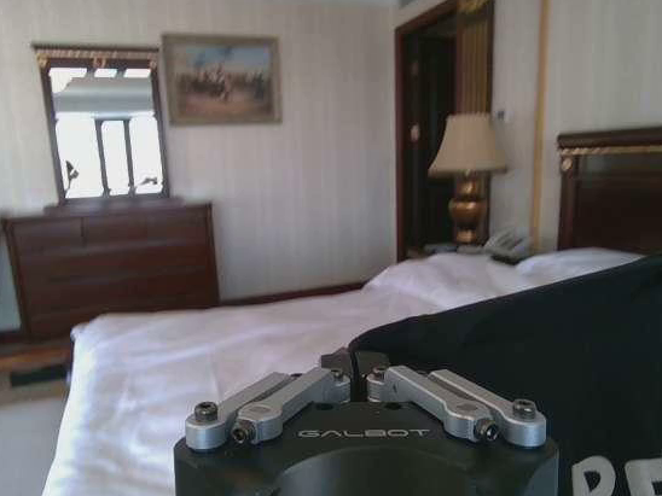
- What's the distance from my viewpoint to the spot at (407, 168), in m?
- 3.825m
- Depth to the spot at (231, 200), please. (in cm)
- 351.4cm
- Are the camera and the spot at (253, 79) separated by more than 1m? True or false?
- true
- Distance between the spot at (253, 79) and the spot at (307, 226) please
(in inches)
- 45.7in
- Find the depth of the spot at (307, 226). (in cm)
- 375.4cm
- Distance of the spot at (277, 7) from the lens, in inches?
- 133.9in
